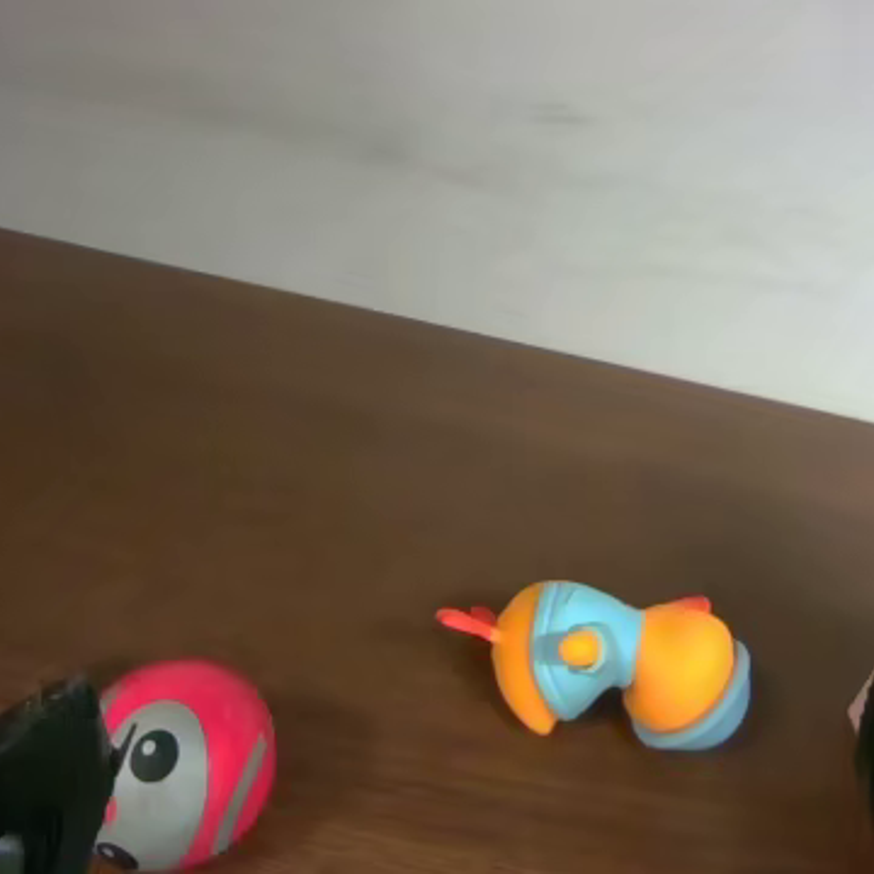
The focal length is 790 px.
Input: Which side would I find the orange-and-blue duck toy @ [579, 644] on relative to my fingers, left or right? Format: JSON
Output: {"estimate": "right"}
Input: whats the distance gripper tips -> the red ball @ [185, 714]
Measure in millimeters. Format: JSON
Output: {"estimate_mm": 154}
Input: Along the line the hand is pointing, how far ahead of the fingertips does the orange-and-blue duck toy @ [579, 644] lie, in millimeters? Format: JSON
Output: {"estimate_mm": 150}
